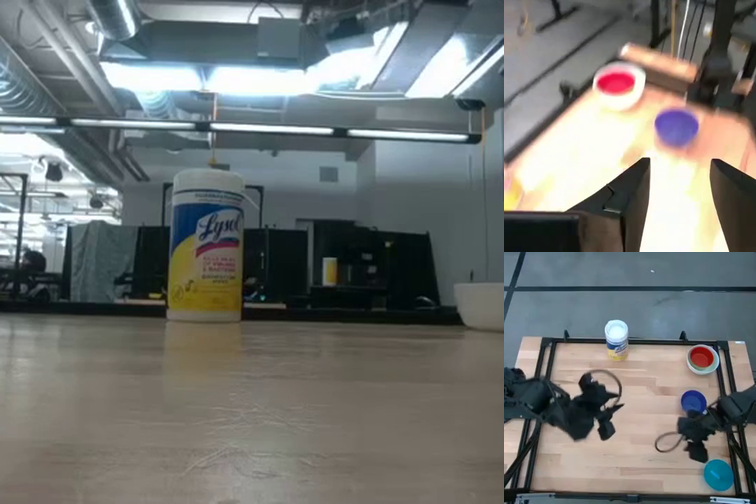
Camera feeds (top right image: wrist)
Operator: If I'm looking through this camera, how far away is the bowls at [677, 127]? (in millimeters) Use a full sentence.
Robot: The camera sees the bowls at [677, 127] at a depth of 605 mm.
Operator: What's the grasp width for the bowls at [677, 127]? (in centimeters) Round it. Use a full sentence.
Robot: The real-world width of the bowls at [677, 127] is close to 11 cm.
